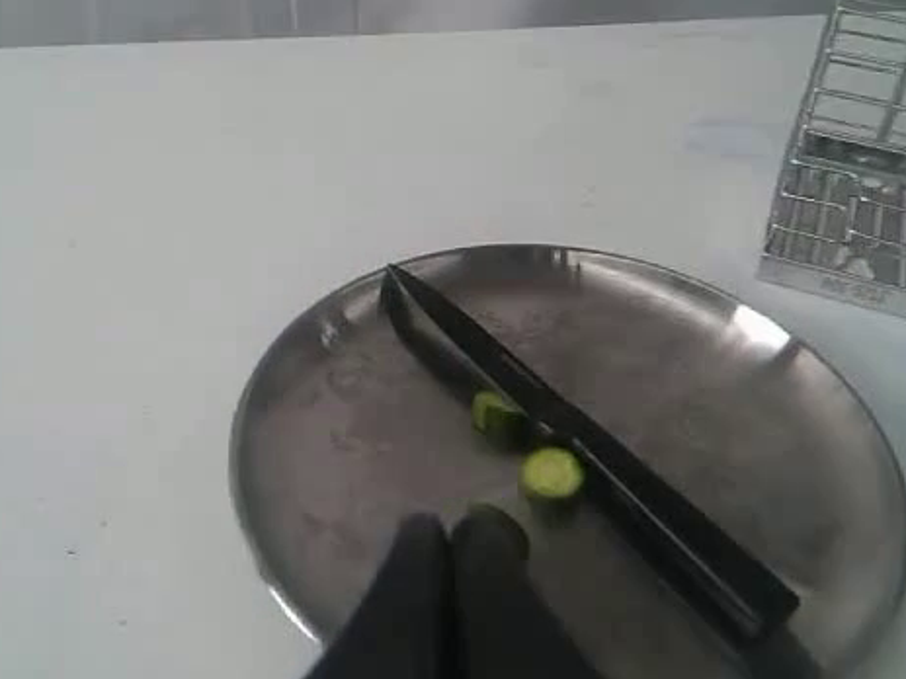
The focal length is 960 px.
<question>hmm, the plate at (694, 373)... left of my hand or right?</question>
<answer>right</answer>
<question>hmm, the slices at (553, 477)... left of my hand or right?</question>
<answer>right</answer>
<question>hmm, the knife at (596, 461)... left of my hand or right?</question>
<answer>right</answer>
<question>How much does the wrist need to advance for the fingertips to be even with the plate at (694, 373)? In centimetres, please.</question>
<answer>29.4 centimetres</answer>
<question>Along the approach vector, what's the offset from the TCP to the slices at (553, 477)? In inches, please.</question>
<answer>8.8 inches</answer>
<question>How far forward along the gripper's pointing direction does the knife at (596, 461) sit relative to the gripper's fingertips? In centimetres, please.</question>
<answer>22.6 centimetres</answer>
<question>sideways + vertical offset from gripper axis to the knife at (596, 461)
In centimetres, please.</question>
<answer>5.9 centimetres to the right, 10.5 centimetres down</answer>
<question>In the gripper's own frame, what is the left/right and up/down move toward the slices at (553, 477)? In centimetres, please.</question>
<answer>4.3 centimetres to the right, 10.9 centimetres down</answer>
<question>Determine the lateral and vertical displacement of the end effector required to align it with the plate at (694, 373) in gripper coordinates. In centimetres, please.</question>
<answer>11.3 centimetres to the right, 9.7 centimetres down</answer>
